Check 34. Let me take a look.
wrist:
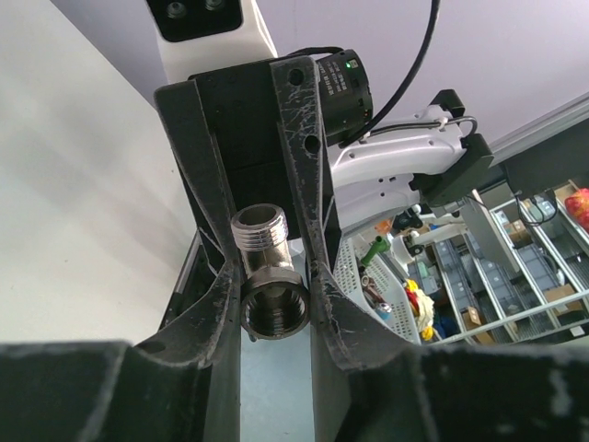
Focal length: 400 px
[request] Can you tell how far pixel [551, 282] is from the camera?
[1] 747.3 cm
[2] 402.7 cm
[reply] [2]
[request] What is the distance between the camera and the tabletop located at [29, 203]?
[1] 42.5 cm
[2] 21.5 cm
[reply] [1]
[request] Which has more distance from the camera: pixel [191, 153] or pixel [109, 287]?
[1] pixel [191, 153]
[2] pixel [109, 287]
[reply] [2]
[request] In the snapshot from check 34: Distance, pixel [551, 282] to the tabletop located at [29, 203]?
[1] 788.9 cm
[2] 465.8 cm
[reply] [2]
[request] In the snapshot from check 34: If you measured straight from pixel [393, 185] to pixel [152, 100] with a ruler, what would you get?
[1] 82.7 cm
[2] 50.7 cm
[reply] [2]
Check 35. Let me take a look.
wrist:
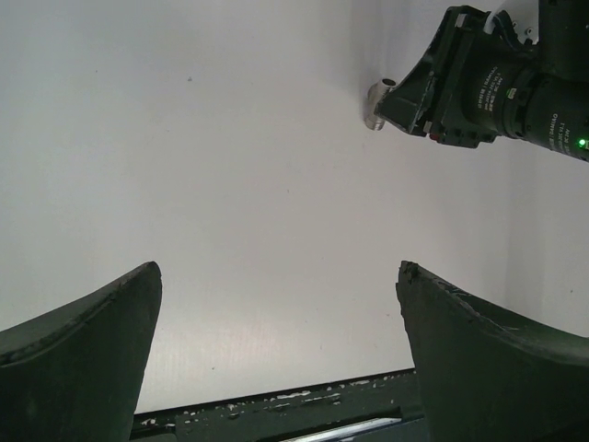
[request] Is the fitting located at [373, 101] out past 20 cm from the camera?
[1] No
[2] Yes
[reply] [2]
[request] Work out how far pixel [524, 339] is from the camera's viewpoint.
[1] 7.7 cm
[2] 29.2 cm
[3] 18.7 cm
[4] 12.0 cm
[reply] [1]
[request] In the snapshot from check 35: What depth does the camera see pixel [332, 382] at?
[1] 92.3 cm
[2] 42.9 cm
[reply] [2]
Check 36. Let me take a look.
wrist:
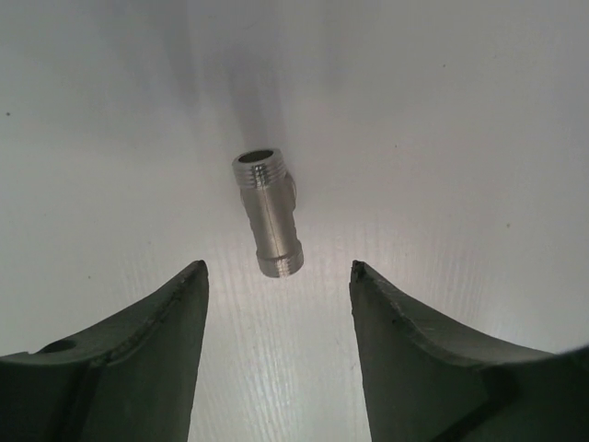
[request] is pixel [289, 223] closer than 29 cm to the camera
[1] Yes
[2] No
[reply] [1]
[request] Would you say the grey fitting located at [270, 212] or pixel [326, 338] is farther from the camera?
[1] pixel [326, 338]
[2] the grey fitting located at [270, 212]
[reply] [1]
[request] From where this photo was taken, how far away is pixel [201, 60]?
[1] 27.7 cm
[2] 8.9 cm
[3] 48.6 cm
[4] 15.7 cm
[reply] [4]
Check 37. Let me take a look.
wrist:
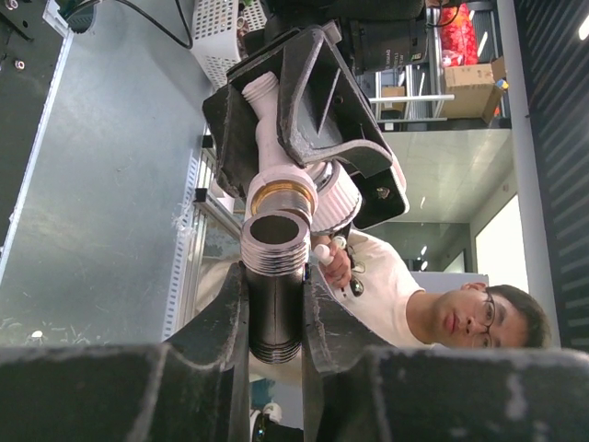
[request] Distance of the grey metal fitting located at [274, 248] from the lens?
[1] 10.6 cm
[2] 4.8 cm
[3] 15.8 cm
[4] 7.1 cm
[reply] [1]
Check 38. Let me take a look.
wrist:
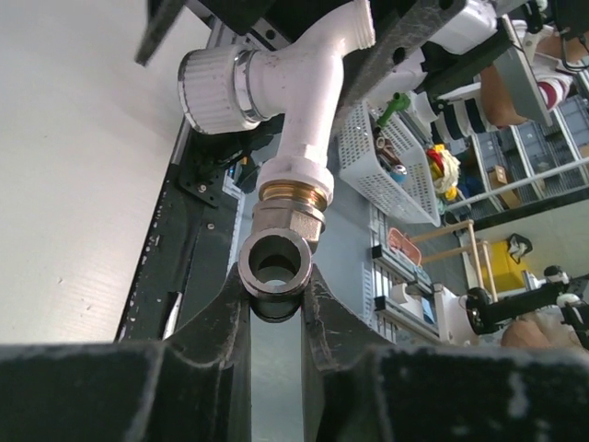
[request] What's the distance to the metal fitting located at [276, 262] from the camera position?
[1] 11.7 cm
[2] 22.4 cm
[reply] [1]
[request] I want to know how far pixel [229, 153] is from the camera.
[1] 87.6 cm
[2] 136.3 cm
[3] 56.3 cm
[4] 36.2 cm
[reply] [3]
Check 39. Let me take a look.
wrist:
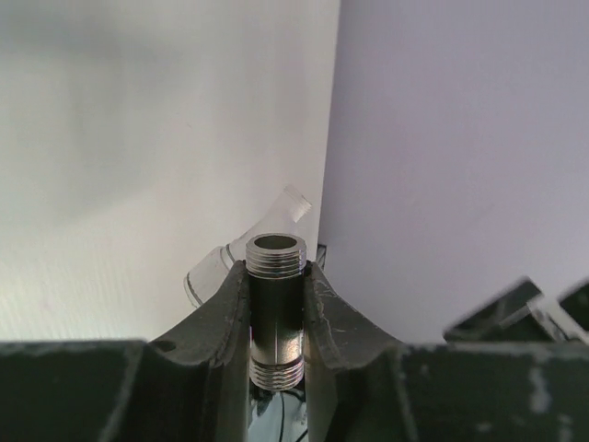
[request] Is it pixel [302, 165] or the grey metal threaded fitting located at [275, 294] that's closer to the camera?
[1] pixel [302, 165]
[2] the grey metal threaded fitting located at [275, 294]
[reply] [2]
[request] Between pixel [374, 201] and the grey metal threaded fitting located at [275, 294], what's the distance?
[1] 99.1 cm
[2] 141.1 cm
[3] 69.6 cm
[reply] [3]
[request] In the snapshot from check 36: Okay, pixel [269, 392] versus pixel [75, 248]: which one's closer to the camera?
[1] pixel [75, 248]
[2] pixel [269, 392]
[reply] [1]
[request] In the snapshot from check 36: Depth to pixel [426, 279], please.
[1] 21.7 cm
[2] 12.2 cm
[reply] [1]
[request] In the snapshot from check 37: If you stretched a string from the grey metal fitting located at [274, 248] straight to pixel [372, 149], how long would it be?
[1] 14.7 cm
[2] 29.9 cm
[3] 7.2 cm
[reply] [1]
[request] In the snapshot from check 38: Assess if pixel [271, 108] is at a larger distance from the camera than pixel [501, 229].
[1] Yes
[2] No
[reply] [2]
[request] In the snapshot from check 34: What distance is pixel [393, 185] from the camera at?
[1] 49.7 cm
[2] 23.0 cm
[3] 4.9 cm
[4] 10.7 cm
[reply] [1]
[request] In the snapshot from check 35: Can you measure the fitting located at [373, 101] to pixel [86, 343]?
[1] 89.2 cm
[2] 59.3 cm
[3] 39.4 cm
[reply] [3]
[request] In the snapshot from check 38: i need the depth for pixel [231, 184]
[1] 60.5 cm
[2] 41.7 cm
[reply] [1]
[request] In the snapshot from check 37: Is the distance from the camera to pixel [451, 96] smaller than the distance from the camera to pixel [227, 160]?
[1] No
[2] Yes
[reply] [1]
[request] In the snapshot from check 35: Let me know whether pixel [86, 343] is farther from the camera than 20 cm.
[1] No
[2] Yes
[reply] [1]
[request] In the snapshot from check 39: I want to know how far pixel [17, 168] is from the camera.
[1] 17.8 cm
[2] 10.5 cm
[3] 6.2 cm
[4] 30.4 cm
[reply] [1]
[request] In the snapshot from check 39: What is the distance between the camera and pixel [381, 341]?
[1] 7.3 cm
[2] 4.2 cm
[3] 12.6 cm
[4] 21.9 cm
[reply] [1]
